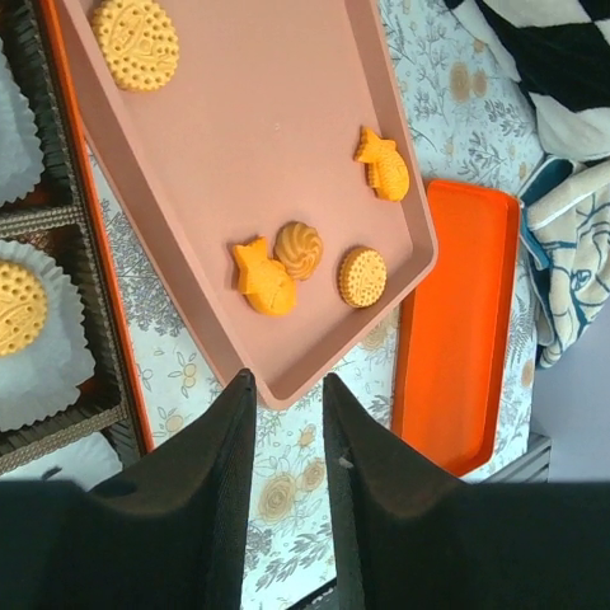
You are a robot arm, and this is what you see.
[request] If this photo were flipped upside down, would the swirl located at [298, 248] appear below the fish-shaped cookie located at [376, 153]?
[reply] no
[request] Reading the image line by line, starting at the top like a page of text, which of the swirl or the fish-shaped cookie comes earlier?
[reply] the fish-shaped cookie
